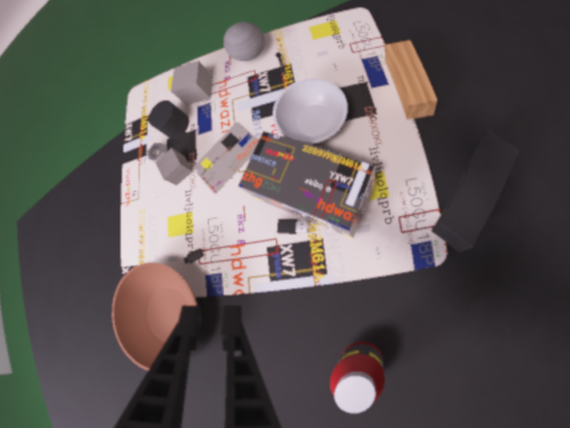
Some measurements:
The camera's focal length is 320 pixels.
depth of the block @ <173, 167>
(in mm)
=> Looks like 374 millimetres.
What's the distance to the box @ <309, 182> from the camera position in mm?
=> It's 293 millimetres away.
the depth at the point at <224, 267> in mm?
=> That's 361 millimetres.
depth from camera for the point at <434, 348>
(in mm)
=> I'd estimate 282 millimetres.
Based on this photo, what's the distance between the point at <434, 348> and the box @ <309, 182> in mm?
=> Around 212 millimetres.
Which object lies further away from the lens, the point at <473, 426> or the card @ <227, 158>?
=> My answer is the card @ <227, 158>.
Compare the depth of the bottle @ <358, 378> and the plug @ <193, 256>; which is closer to the camera?
=> Going with the bottle.
What's the camera depth reading for the USB stick @ <290, 227> in mm?
=> It's 340 millimetres away.
